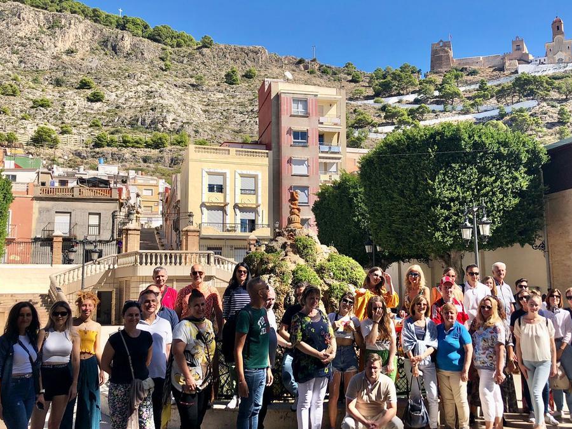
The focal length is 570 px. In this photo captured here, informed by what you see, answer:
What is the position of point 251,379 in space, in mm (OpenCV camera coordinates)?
(-343, 1646, 5648)

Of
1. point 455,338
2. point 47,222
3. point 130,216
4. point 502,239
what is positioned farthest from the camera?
point 47,222

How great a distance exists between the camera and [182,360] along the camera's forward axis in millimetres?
5597

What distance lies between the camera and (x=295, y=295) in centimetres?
763

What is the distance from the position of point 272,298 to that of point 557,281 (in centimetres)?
2406

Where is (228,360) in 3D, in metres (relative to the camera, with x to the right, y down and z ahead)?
(-0.62, 1.58, 6.15)

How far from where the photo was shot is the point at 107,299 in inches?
1201

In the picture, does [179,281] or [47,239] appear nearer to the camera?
[179,281]

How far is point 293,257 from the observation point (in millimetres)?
9275

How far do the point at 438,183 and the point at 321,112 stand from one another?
86.1ft

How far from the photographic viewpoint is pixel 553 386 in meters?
7.64

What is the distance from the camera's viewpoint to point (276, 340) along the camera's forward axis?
5.97m

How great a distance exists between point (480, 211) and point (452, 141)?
8.14 metres

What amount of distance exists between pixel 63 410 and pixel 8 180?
25472mm

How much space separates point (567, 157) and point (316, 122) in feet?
78.1

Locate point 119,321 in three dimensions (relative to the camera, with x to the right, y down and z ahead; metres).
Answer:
(-8.25, 5.34, 28.39)

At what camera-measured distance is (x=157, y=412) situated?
5888 millimetres

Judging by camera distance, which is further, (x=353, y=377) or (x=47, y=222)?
(x=47, y=222)

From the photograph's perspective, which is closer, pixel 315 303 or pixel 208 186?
pixel 315 303

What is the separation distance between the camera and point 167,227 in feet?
183

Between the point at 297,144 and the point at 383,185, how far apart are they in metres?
17.8

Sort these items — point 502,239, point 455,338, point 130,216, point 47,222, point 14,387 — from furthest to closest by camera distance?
point 47,222
point 130,216
point 502,239
point 455,338
point 14,387

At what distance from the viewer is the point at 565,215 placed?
25638 millimetres
